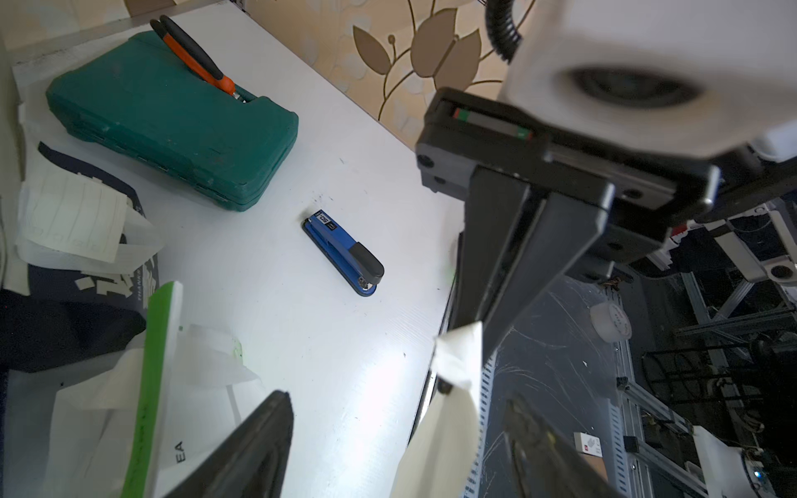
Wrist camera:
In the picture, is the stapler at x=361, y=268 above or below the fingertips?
above
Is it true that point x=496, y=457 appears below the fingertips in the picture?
yes
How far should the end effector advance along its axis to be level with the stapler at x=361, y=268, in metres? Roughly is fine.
0.31 m
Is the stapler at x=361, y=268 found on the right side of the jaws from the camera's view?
no
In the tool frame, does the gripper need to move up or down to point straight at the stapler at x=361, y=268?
down
